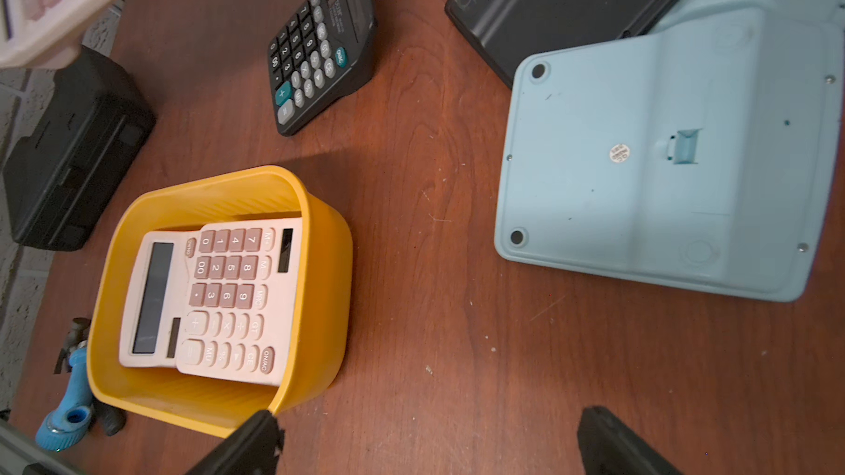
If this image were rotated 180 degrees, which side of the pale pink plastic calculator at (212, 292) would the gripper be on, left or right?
Left
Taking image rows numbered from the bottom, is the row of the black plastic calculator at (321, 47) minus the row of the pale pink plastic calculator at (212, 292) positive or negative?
Positive
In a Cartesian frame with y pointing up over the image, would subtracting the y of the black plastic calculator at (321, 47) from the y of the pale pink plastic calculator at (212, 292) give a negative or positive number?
Negative
